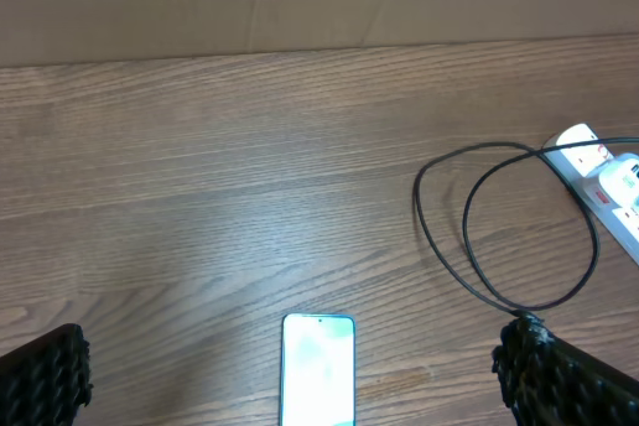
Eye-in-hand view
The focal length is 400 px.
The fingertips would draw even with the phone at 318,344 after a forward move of 9.3 inches.
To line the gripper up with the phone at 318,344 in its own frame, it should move 1.5 inches right and 9.4 inches down.
